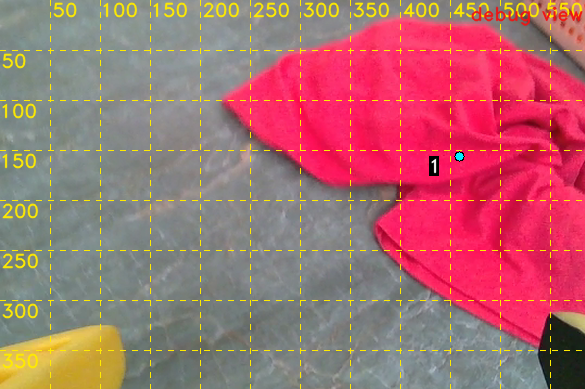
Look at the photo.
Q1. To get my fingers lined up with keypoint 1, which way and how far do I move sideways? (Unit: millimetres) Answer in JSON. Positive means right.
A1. {"right_mm": 92}

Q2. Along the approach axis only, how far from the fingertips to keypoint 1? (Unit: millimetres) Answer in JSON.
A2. {"value_mm": 214}

